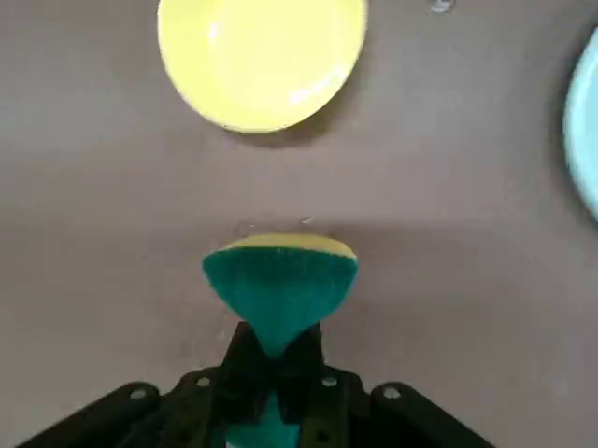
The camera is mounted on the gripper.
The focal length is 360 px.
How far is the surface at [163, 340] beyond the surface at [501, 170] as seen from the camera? 2.5 inches
